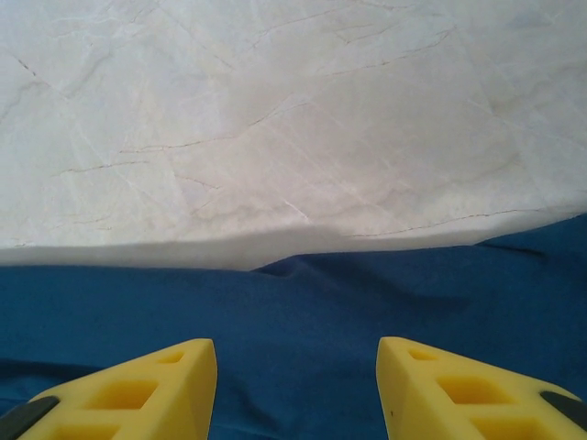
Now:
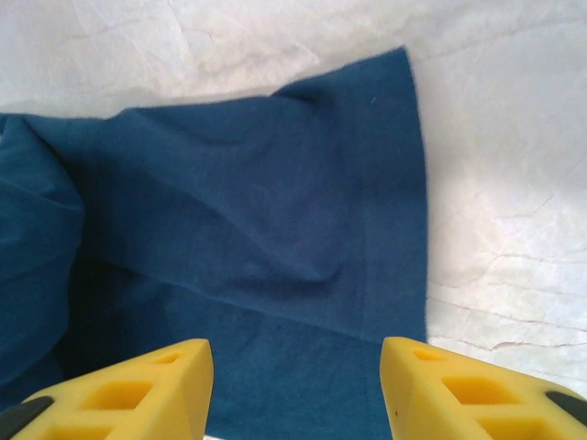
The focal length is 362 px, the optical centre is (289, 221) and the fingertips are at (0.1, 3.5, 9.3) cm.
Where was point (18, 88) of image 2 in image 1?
[12, 211]
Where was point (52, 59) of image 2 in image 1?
[47, 187]
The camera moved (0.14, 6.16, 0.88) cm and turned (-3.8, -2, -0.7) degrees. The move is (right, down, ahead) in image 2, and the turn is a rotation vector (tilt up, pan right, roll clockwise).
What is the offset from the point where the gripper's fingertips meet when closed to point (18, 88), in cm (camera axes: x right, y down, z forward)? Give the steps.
In image 1: (12, 211)
Lens distortion: small
Corrected for the turn = (12, 211) rotated by (3.8, 2, 0.7) degrees = (31, 184)
Parallax in y = 184 - 88 = 96 px
Pixels from centre = 184 - 221 = -37 px
Depth = (focal length * move down - pixels from centre * move ahead) / parallax = (362 * 6.16 - (-37) * 0.88) / 96 = (2229.92 - (-32.56)) / 96 = 2262.48 / 96 = 23.6 cm
Right of the camera: about -17.9 cm
Down from the camera: about -8.7 cm
From the fingertips = (right, down, depth) - fingertips = (-17.9, -8.7, 23.6) - (0.1, 3.5, 9.3) = (-18.0, -12.2, 14.3) cm
Would the fingertips close on that exact spot? no
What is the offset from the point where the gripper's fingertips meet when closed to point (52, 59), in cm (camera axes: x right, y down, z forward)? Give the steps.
In image 1: (47, 187)
Lens distortion: small
Corrected for the turn = (47, 187) rotated by (3.8, 2, 0.7) degrees = (63, 161)
Parallax in y = 161 - 59 = 102 px
Pixels from centre = 161 - 221 = -60 px
Depth = (focal length * move down - pixels from centre * move ahead) / parallax = (362 * 6.16 - (-60) * 0.88) / 102 = (2229.92 - (-52.8)) / 102 = 2282.72 / 102 = 22.4 cm
Right of the camera: about -14.8 cm
Down from the camera: about -10.2 cm
From the fingertips = (right, down, depth) - fingertips = (-14.8, -10.2, 22.4) - (0.1, 3.5, 9.3) = (-14.9, -13.7, 13.1) cm
Would the fingertips close on that exact spot? no
